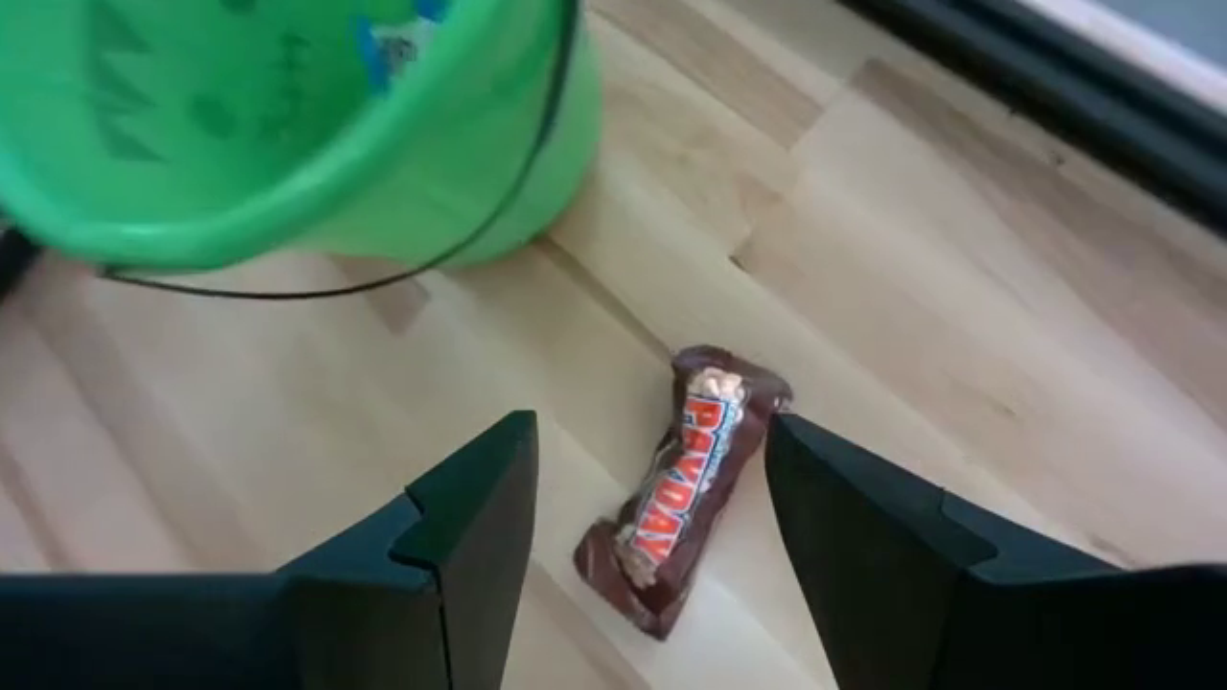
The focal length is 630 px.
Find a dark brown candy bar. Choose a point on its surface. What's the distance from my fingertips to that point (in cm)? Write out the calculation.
Where the fingertips would meet: pixel (671, 446), depth ≈ 10.9 cm
Dark brown candy bar: pixel (675, 493), depth ≈ 19.9 cm
Forward = object depth - fingertip depth = 19.9 - 10.9 = 9.0 cm
Right of the fingertips ≈ 1.0 cm
Down from the fingertips ≈ 3.1 cm
Straight-line distance = √(forward² + right² + down²) = √(9.0² + 1.0² + 3.1²) = 9.6 cm
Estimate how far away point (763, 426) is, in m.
0.201
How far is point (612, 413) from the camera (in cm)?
23.3
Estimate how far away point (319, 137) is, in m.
0.245
